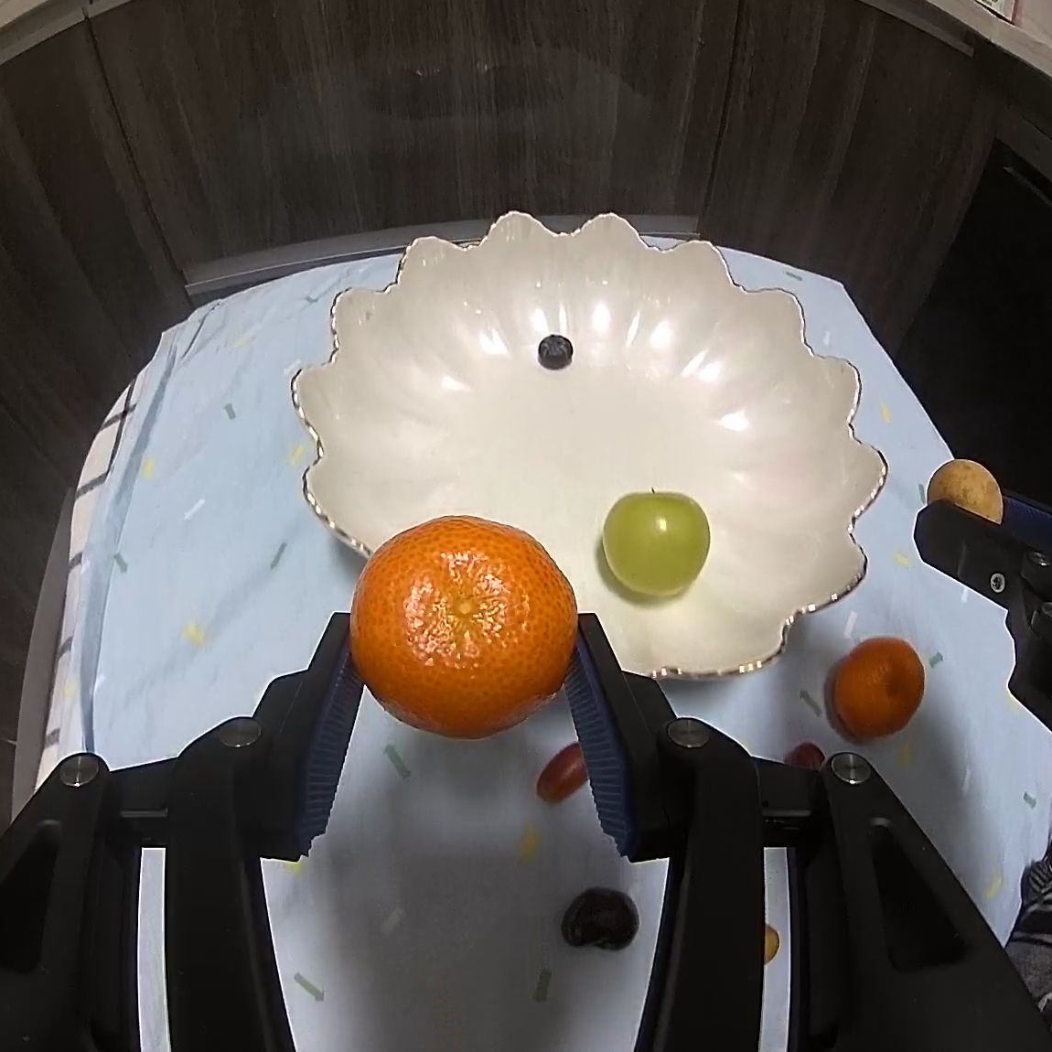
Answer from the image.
If a cloth is pulled across the picture starting from the right edge, which gets covered first: the green grape at x=654, y=533 or the mandarin at x=461, y=637?
=> The green grape
If detections are sorted by top-left-origin y in descending order, which comes first, the green grape at x=654, y=533 or the dark cherry at x=598, y=917?
=> The dark cherry
Considering only the mandarin at x=461, y=637 and the green grape at x=654, y=533, is the green grape at x=654, y=533 in the foreground or the background?
=> The background
In the camera view, does sliding the mandarin at x=461, y=637 toward the green grape at x=654, y=533 mean moving it left or right?
=> Right
Was the camera aimed too far left to have the bowl at x=690, y=385 centred?
=> Yes
